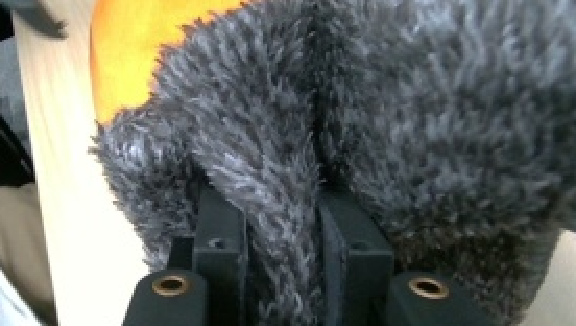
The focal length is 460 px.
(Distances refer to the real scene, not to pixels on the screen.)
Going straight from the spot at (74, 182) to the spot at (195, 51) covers 17.4 centimeters.
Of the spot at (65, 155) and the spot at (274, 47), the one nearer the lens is the spot at (274, 47).
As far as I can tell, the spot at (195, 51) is 8.0 centimeters from the camera.
